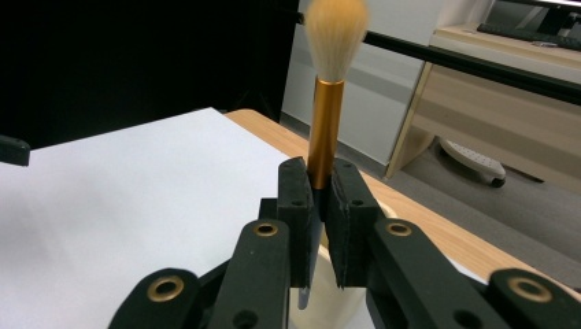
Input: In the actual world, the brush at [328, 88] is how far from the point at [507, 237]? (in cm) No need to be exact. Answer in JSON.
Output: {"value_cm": 159}
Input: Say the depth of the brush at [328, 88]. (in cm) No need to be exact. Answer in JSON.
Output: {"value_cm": 8}
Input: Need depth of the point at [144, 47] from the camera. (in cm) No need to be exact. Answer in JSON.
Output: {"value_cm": 102}
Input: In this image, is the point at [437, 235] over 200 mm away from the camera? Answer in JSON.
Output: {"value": true}
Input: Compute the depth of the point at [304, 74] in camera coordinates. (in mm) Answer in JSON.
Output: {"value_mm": 1702}
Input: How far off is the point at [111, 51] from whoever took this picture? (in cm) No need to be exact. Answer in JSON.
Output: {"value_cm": 95}
